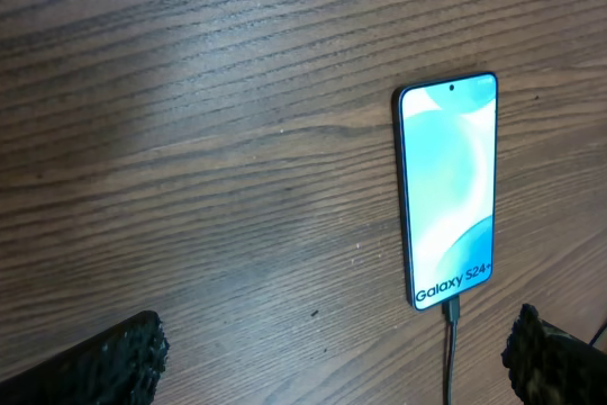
The phone at [449, 192] sits 0.167 meters from the gripper's fingertips.
